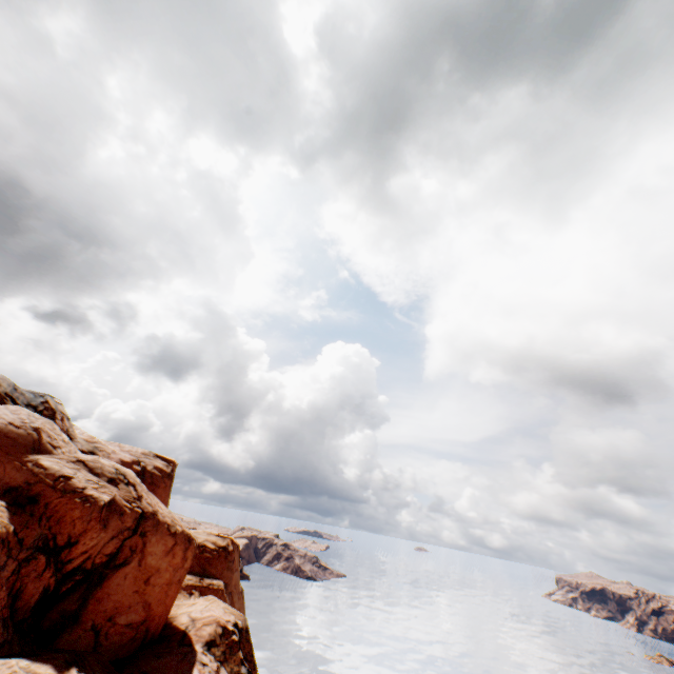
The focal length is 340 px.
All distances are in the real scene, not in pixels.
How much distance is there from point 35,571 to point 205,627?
15.5 meters

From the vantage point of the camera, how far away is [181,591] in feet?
130

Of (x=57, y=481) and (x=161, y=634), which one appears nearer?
(x=57, y=481)

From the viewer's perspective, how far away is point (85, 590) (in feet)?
77.2

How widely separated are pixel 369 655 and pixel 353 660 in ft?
18.4

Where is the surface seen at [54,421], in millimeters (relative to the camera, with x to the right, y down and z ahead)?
(-23848, 7150, 28422)

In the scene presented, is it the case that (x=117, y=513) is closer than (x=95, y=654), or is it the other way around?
(x=95, y=654)

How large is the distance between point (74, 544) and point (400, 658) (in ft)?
260

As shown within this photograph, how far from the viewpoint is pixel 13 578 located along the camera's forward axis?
18547mm

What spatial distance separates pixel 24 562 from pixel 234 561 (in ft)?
123

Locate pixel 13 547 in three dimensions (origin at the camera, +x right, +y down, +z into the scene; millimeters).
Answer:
(-18288, 11865, 19031)

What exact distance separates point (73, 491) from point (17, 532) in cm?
362

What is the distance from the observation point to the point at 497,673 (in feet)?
237

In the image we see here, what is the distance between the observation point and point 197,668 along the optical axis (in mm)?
24469

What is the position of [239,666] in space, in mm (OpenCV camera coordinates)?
(-7972, 26932, 27578)

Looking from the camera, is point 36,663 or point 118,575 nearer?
point 36,663

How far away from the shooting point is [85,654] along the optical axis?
1908 centimetres

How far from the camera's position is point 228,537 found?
52.1m

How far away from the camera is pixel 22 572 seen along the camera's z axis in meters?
19.2

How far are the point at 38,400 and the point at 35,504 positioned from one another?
11.0 metres

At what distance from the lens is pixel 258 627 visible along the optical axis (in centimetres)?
7438

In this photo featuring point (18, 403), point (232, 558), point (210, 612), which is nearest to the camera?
point (18, 403)

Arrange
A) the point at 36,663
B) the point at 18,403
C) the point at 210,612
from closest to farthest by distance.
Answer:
the point at 36,663, the point at 18,403, the point at 210,612
